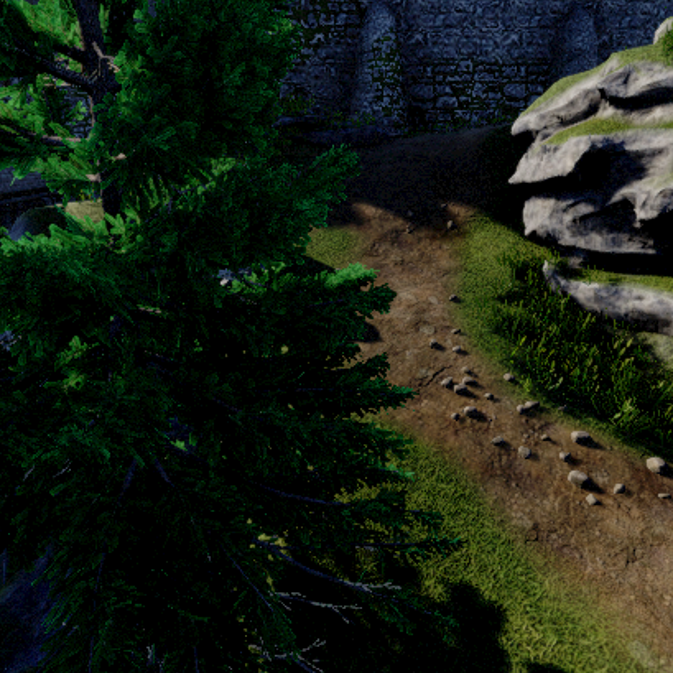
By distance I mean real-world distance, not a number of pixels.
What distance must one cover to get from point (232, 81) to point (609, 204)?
35.1 ft

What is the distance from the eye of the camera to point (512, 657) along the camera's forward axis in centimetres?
636

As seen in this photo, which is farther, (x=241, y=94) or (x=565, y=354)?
(x=565, y=354)

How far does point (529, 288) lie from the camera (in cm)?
1380

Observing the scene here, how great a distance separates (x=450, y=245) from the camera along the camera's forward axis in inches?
624

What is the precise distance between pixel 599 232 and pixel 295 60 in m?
18.9

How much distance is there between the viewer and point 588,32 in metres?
25.0

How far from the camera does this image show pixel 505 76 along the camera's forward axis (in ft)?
86.3

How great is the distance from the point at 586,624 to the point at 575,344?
6.73 meters

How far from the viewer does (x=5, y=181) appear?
1928cm

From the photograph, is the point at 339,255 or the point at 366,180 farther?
the point at 366,180

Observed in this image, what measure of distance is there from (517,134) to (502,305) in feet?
15.4

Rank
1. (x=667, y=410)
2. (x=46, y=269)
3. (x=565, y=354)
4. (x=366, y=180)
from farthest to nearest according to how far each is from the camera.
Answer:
1. (x=366, y=180)
2. (x=565, y=354)
3. (x=667, y=410)
4. (x=46, y=269)

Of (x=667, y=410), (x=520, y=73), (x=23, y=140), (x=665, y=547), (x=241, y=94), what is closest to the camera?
(x=241, y=94)

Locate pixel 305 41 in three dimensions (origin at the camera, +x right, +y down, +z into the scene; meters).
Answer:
(-1.47, -14.19, 24.70)

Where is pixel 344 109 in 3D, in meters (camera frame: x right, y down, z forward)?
(0.45, -11.47, 25.93)

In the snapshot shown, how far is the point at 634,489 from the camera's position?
343 inches

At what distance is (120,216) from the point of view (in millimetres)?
4523

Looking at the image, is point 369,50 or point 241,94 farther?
point 369,50

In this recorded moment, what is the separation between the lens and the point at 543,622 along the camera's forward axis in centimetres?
674

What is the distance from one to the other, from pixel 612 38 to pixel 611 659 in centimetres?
3007

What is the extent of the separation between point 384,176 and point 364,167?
1040 millimetres

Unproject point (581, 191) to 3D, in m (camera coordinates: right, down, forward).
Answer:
(5.65, -3.36, 11.78)
